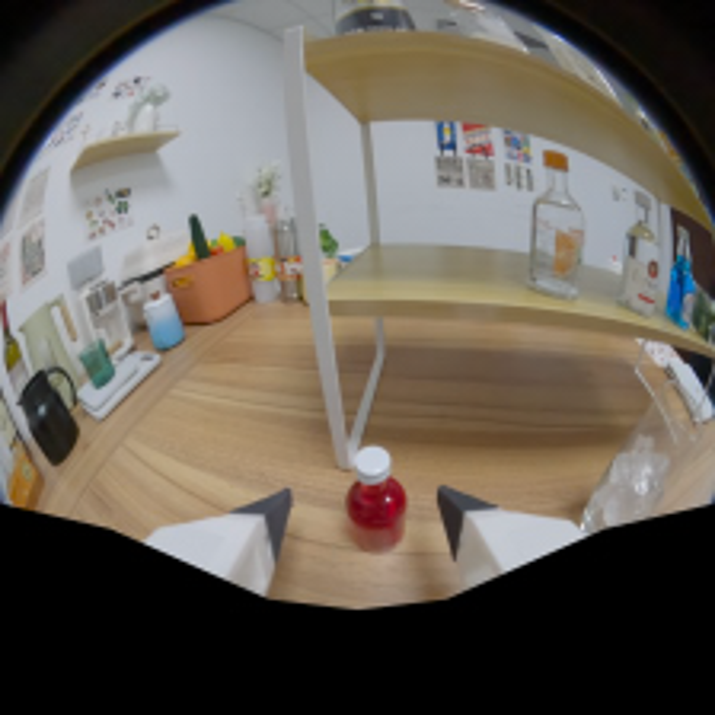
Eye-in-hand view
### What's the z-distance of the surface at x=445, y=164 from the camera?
1.429 m

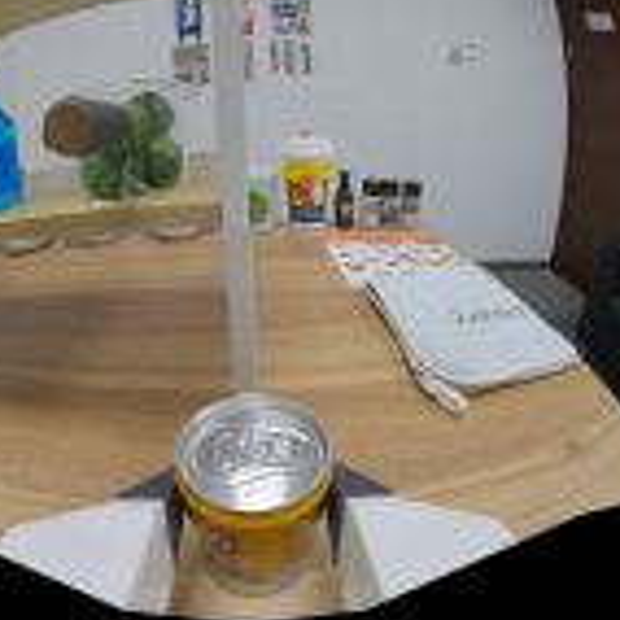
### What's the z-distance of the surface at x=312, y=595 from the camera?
0.149 m

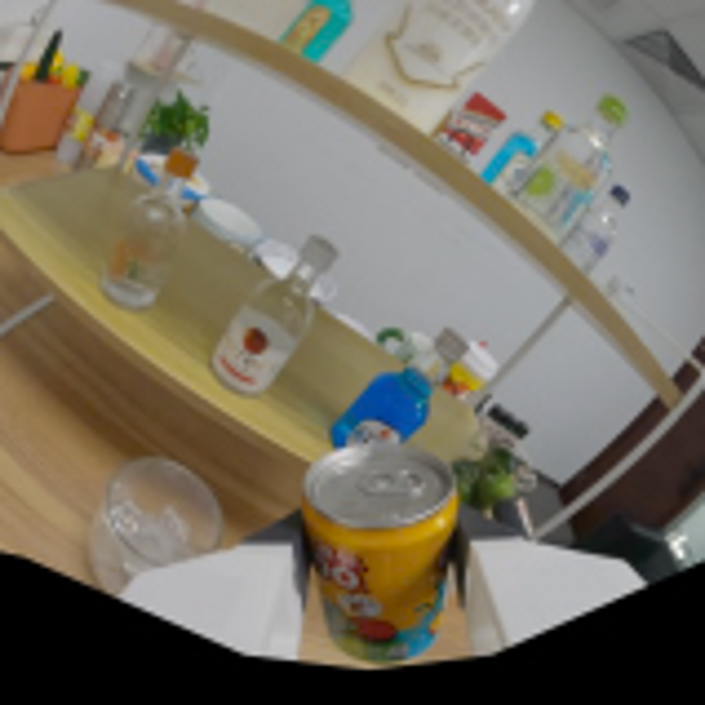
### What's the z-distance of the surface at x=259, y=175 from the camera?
1.810 m

